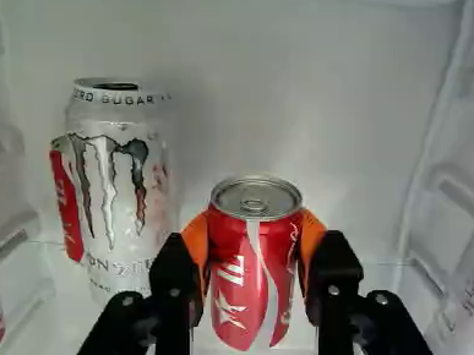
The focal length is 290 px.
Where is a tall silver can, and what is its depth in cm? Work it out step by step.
Pixel: (115, 120)
Edge pixels: (75, 191), (171, 188)
Span in the image = √((171 − 75)² + (191 − 188)²) = 96 px
Real span ≈ 5.2 cm
Distance from the camera = focal length × real span / span in the image = 290 × 5.2 / 96 = 15.7 cm
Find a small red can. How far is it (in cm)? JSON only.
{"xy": [61, 157], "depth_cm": 16.6}
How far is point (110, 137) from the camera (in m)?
0.147
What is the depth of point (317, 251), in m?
0.142
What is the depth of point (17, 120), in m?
0.245
